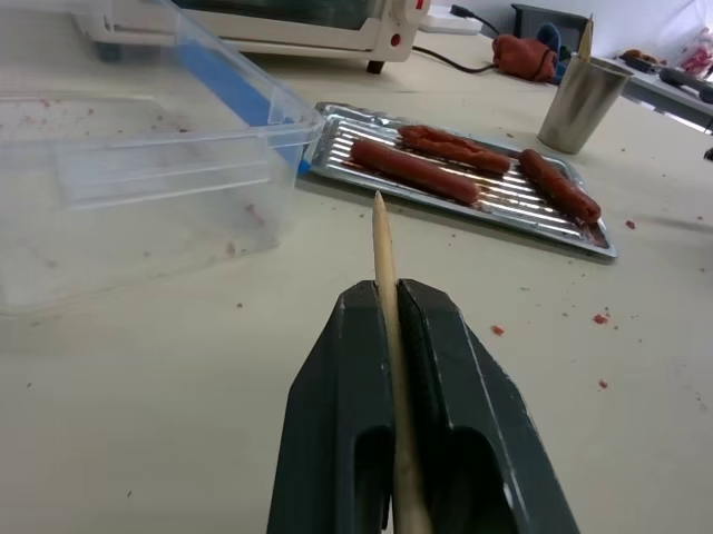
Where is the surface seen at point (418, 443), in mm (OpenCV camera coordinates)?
(10, 27, 67)

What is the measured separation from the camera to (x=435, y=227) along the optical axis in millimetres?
277

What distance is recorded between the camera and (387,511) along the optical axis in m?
0.065

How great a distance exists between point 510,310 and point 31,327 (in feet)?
0.688

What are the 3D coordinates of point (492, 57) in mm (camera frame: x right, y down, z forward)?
(254, -394, 813)

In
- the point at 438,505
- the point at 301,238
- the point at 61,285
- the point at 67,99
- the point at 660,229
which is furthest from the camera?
the point at 660,229

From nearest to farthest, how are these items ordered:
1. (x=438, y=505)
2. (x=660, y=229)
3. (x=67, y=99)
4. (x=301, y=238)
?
(x=438, y=505) → (x=301, y=238) → (x=67, y=99) → (x=660, y=229)

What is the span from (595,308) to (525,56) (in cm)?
60.3

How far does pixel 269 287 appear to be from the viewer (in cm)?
20.1

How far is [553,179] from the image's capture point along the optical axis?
1.149ft

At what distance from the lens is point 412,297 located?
0.276 feet

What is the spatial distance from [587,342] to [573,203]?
0.480 feet

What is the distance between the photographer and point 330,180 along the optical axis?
290 mm

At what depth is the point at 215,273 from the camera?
0.652 ft

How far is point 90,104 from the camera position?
29.5 centimetres

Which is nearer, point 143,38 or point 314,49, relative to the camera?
point 143,38

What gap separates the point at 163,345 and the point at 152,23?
0.261 metres

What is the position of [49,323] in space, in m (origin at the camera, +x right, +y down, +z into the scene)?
(-0.110, 0.020, 0.157)

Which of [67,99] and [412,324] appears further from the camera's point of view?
[67,99]

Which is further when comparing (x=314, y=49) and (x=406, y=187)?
(x=314, y=49)

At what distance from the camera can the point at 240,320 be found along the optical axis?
18.2 centimetres

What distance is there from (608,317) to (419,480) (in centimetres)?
22.5

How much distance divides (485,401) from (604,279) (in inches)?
10.11
